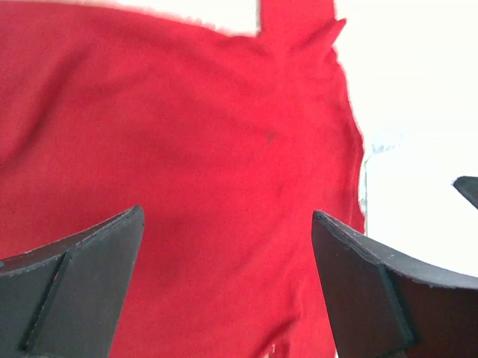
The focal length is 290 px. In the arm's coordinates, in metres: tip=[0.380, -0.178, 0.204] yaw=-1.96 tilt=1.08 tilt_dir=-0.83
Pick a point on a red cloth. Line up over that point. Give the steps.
Red cloth: at (228, 134)
Spot straight below the gripper: (116, 202)
Error right in the image ≈ 0.140 m
Error up in the image ≈ 0.089 m
Image right, in the arm's axes = (cos(yaw), sin(yaw)) = (cos(-1.96), sin(-1.96)) = (-0.379, -0.925)
Image up, in the arm's axes = (-sin(yaw), cos(yaw)) = (0.925, -0.379)
Move = error right × image right + error up × image up = 0.140 × (-0.379, -0.925) + 0.089 × (0.925, -0.379) = (0.029, -0.163) m
New position = tip + move = (0.380, -0.178) + (0.029, -0.163) = (0.409, -0.341) m
Length of the move = √(0.029² + (-0.163)²) = 0.166 m
Lined up before the move (within 0.02 m)? 0.166 ≥ 0.02, so no
